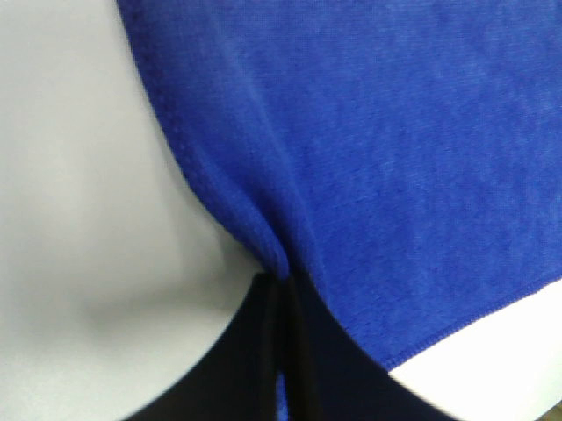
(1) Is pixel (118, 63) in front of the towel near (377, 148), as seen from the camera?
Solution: yes
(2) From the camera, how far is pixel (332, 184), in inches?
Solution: about 5.2 in
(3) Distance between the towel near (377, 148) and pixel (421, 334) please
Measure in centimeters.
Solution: about 7.5 cm
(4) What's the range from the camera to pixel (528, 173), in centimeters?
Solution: about 17.7 cm
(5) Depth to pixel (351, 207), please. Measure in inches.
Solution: about 5.4 in
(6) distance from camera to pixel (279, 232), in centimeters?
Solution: about 12.2 cm
